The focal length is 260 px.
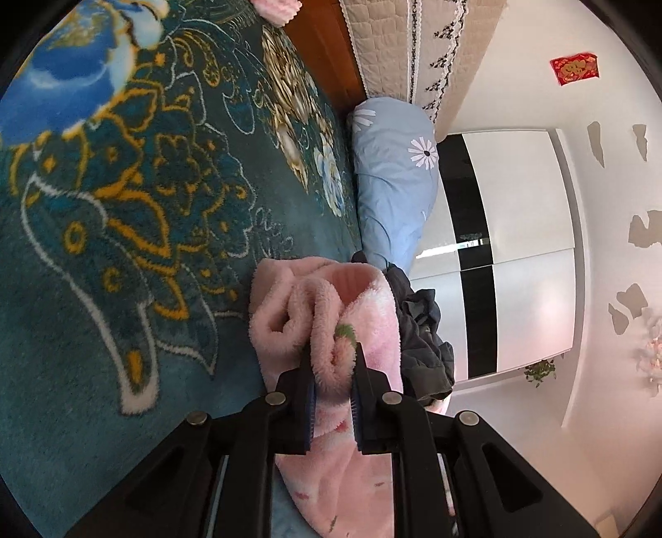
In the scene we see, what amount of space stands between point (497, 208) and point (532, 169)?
0.540 m

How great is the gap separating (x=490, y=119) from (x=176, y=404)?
2.173m

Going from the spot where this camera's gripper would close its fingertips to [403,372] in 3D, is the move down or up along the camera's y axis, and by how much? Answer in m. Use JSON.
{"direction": "down", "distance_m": 0.121}

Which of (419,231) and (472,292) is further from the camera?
(472,292)

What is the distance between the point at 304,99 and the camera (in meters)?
0.393

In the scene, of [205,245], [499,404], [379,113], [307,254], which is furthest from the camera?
[499,404]

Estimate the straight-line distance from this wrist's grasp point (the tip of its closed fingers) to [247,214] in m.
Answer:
0.108

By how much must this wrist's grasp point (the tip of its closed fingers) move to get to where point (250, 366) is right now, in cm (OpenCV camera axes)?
(-4.6, 1.3, 1.1)

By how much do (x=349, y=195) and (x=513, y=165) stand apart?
178.7 cm

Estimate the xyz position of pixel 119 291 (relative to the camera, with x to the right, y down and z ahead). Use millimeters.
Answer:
(-73, 2, 68)

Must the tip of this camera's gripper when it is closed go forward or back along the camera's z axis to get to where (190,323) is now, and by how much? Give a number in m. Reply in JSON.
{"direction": "back", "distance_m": 0.029}

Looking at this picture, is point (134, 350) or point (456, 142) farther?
point (456, 142)

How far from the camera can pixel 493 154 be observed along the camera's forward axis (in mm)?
1517

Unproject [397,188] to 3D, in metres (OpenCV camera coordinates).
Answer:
(0.215, -0.301, 0.737)

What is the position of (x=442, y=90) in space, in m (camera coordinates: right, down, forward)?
(0.451, -0.767, 0.710)

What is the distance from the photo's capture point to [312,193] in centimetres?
35.8

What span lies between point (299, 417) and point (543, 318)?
8.301 ft

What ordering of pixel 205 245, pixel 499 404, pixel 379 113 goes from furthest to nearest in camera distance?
pixel 499 404 > pixel 379 113 > pixel 205 245

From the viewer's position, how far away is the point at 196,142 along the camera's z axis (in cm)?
11.6

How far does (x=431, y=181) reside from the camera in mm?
836

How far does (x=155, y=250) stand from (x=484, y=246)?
6.876 feet

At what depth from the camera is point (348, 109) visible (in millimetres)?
771

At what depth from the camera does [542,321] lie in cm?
168.0

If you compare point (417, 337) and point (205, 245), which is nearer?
point (205, 245)

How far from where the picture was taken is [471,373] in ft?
6.399

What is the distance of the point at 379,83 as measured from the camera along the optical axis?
0.620m

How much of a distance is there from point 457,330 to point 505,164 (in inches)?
56.95
